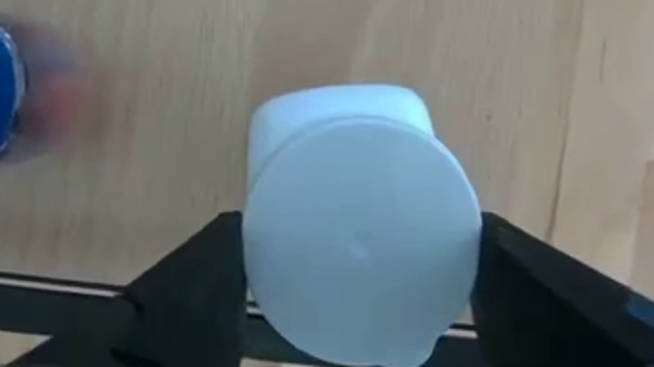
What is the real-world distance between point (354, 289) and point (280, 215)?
0.016 m

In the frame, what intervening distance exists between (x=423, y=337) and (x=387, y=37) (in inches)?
3.93

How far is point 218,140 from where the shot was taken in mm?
174

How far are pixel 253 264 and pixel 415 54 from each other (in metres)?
0.101

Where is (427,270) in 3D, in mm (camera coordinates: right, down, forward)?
(15, 13, 98)

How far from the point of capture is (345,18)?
0.173 m

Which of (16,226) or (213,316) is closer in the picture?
(213,316)

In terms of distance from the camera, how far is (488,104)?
0.331 metres

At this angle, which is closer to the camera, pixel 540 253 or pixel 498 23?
pixel 540 253

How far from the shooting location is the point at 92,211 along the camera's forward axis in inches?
6.80

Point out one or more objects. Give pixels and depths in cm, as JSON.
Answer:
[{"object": "white white-capped bottle", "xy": [358, 232], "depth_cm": 9.6}, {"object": "cap", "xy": [463, 283], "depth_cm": 9.9}]

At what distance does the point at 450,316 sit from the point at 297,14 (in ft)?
0.339

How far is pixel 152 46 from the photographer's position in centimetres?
16.9

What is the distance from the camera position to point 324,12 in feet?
0.565

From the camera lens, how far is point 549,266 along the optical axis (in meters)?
0.084

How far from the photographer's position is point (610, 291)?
77 mm

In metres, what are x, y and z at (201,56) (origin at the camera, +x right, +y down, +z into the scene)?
(-0.035, -0.036, 0.171)

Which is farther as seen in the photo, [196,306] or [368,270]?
[368,270]
